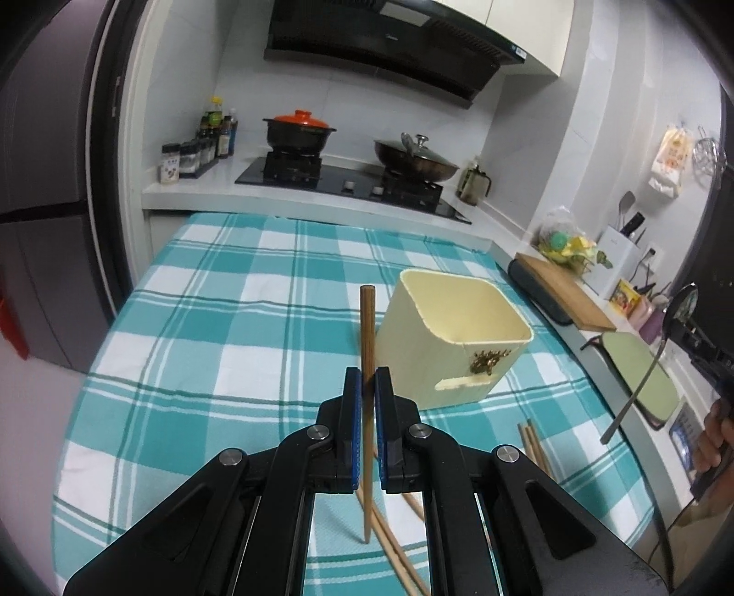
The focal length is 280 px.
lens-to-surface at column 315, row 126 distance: 73.8 centimetres.
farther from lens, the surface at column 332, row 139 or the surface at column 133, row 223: The surface at column 332, row 139.
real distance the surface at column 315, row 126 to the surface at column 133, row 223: 59.4 centimetres.
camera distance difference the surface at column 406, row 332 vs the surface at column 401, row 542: 10.6 centimetres.
